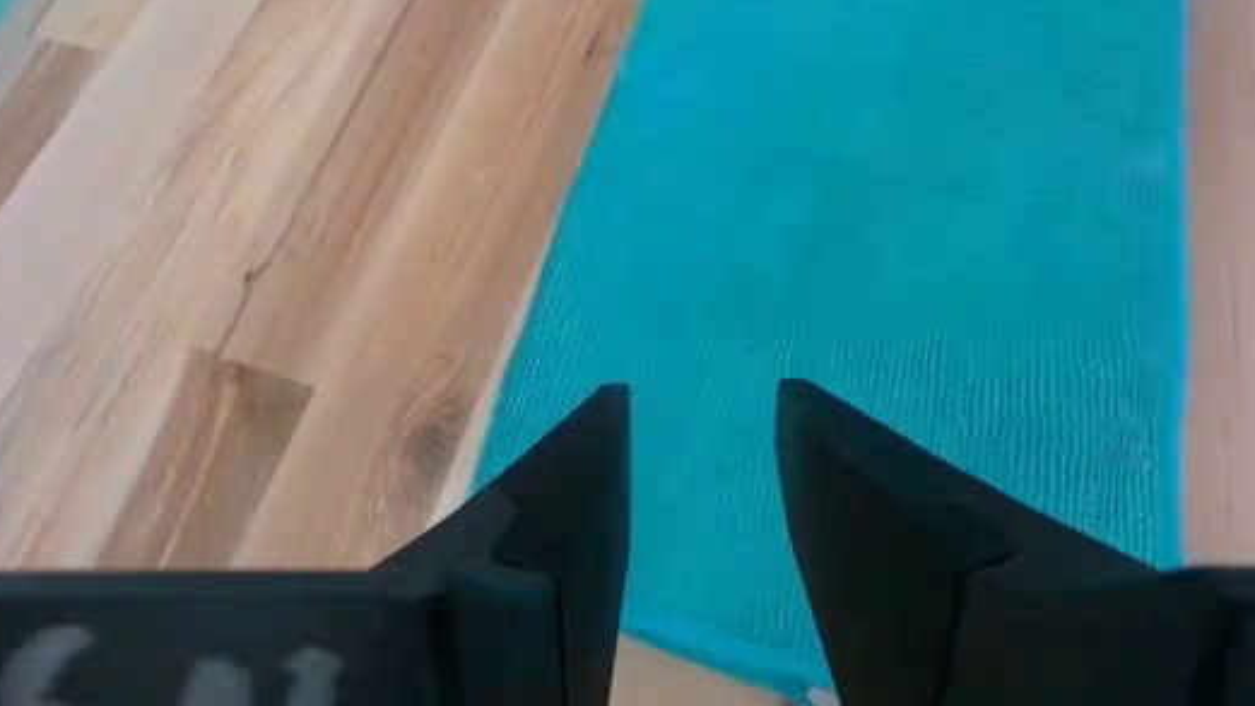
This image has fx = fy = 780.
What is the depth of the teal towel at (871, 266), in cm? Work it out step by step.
Physical size ≈ 15.5 cm
Endpoints: (548, 266), (1181, 266)
Apparent size = 1181 - 548 = 633 px
Distance from the camera = focal length * physical size / apparent size = 780 * 15.5 / 633 = 19.1 cm
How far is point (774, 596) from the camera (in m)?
0.168
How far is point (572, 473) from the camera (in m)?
0.076
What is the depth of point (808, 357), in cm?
18.7
